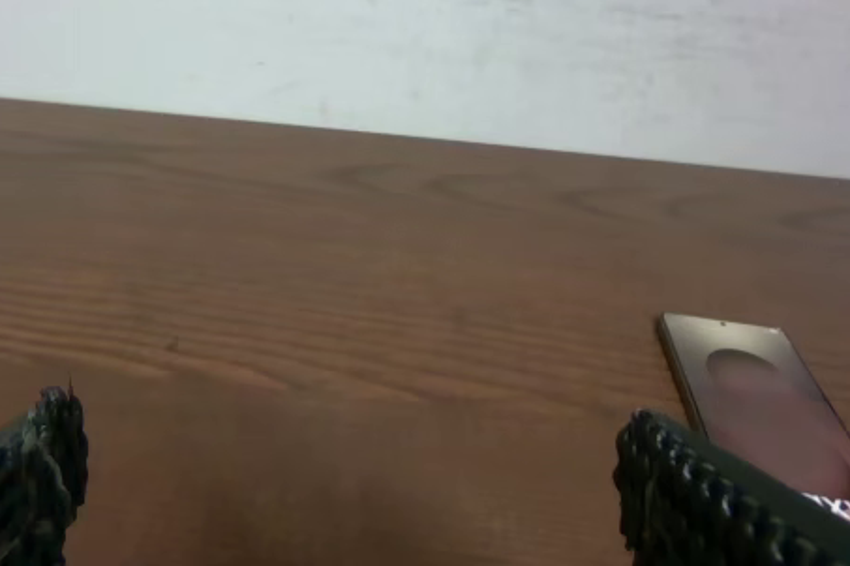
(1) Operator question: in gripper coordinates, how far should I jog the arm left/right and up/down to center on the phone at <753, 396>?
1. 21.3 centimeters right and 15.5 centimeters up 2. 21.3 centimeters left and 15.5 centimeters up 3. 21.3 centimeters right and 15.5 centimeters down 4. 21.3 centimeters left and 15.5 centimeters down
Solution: 3
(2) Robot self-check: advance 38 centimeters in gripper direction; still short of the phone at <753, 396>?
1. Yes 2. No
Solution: 2
